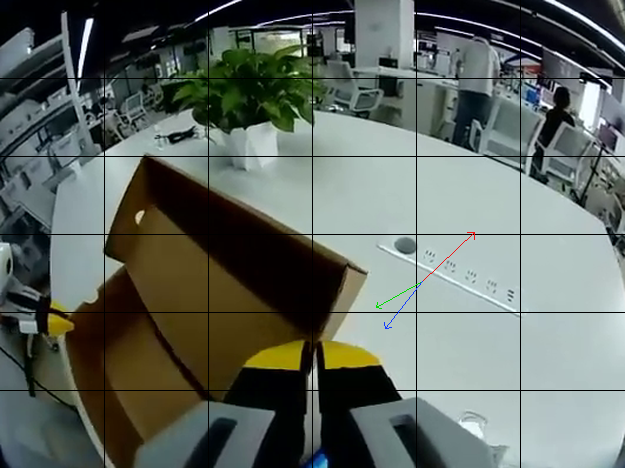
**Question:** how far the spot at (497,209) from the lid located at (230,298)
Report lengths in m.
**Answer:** About 0.59 metres.

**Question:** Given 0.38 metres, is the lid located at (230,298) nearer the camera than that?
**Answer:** yep

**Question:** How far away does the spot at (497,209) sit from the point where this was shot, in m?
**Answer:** Approximately 0.47 metres.

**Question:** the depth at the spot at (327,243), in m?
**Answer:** About 0.42 metres.

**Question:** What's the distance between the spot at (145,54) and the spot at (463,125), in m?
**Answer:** Looks like 7.20 metres.

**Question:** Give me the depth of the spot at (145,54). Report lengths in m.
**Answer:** I'd estimate 4.05 metres.

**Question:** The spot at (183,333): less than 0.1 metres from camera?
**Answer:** nope

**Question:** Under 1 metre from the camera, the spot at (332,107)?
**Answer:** nope

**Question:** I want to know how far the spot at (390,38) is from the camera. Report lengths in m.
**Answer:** I'd estimate 3.79 metres.

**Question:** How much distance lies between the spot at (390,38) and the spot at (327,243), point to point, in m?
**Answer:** Somewhere around 5.54 metres.

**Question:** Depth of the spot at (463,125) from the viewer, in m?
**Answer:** I'd say 2.02 metres.

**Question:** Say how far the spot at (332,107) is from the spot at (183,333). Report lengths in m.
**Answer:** It's about 2.94 metres.

